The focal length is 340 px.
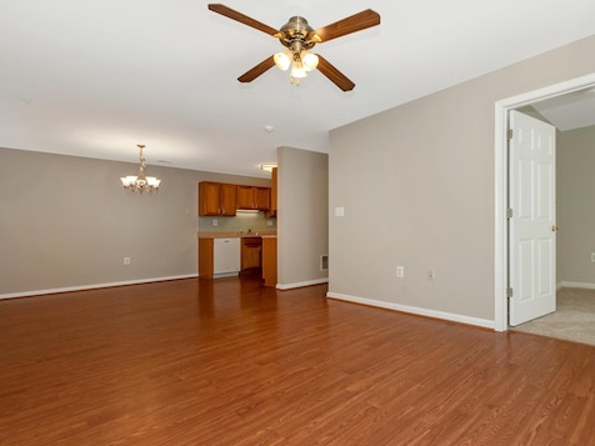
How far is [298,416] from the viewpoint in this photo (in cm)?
177

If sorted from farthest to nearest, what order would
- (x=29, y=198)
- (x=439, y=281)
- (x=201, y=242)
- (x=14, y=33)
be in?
(x=201, y=242), (x=29, y=198), (x=439, y=281), (x=14, y=33)

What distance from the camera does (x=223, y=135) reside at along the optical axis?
16.9ft

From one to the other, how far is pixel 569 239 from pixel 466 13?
178 inches

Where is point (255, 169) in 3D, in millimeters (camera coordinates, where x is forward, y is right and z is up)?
(7853, -891, 1212)

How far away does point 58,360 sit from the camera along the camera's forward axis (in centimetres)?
282

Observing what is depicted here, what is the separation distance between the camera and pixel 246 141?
18.0 ft

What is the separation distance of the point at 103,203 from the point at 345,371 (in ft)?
20.0

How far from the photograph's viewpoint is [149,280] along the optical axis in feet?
23.4

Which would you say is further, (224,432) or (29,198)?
(29,198)

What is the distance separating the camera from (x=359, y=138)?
4.45 m

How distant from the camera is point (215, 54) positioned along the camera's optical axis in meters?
2.85

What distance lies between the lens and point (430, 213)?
3.54 meters

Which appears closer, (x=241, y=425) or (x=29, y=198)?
(x=241, y=425)

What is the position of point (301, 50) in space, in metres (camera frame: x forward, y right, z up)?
(2.16, 0.04, 1.08)

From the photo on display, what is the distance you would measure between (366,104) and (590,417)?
3413mm

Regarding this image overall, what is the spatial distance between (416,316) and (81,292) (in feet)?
18.0

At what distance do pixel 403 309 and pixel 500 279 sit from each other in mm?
1199

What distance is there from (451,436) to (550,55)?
9.81 feet

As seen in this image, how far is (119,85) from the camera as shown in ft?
11.5

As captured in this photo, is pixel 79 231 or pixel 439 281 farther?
pixel 79 231

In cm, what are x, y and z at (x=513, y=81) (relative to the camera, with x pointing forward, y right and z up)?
(285, 195, 127)

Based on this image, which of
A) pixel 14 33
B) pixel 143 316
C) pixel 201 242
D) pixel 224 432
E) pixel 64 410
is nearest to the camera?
pixel 224 432
